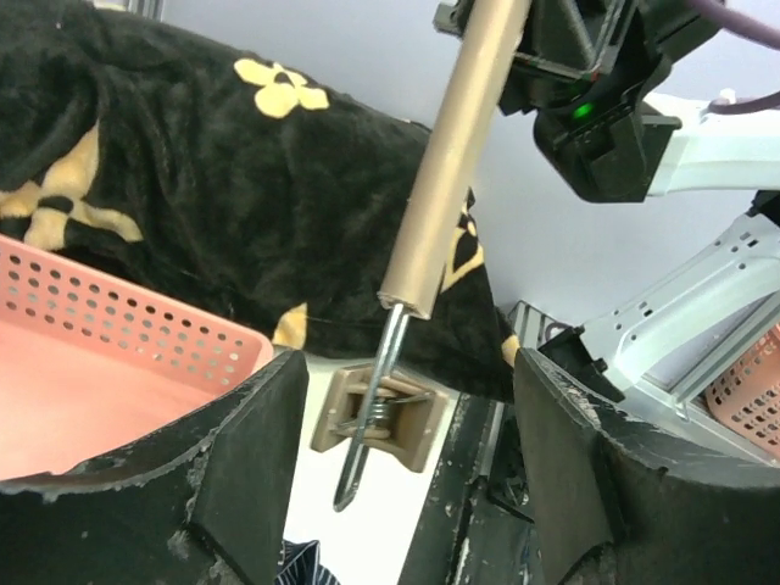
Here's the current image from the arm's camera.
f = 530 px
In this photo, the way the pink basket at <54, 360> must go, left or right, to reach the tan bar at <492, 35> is right.
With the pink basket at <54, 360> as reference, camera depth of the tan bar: closer.
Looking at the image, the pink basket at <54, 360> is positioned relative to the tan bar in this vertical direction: down.
